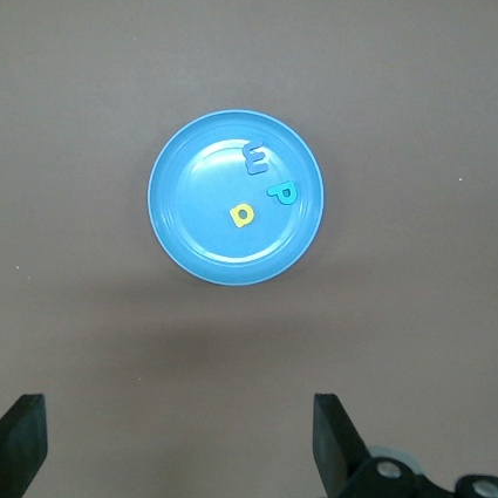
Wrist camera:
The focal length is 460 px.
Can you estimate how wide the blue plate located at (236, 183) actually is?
roughly 19.5 centimetres

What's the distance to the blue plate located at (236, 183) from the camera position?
It's roughly 52.7 centimetres from the lens.

